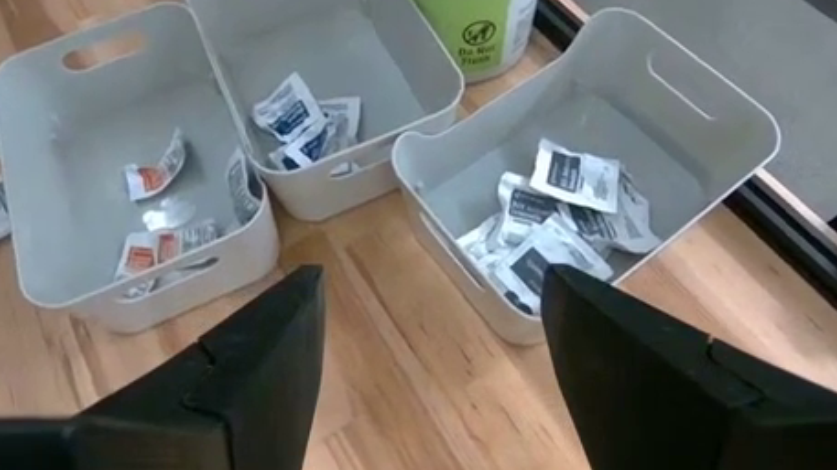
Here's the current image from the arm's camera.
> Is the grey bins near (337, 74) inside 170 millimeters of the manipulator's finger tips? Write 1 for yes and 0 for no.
0
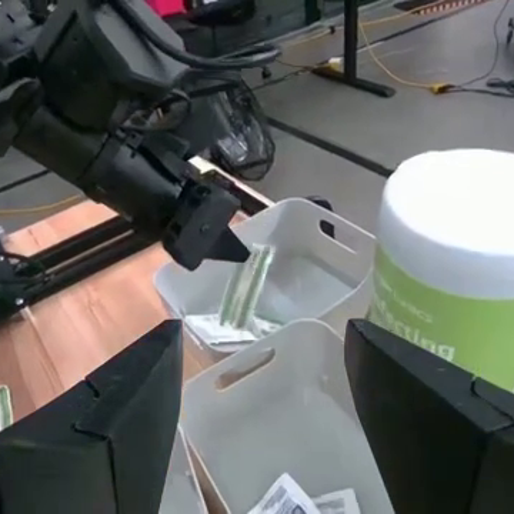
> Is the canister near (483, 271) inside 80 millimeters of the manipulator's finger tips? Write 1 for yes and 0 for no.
0
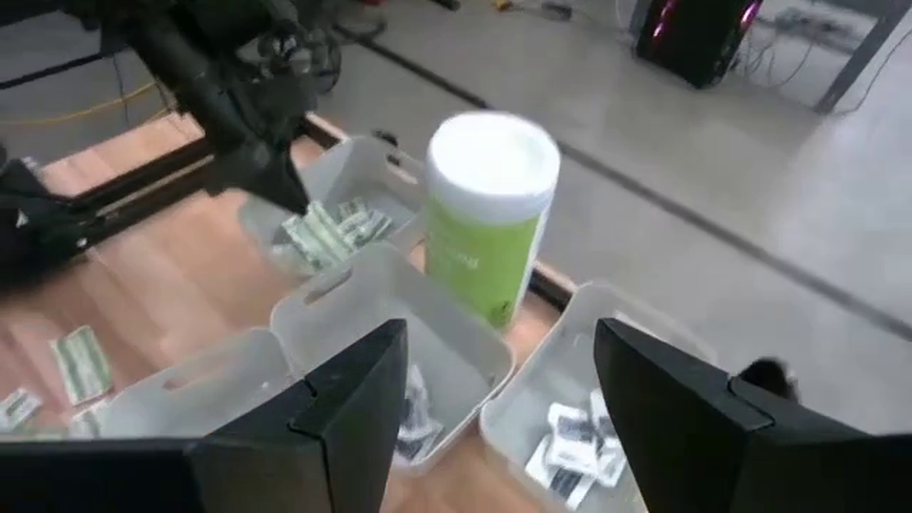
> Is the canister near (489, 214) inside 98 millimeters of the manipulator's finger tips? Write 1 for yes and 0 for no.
0
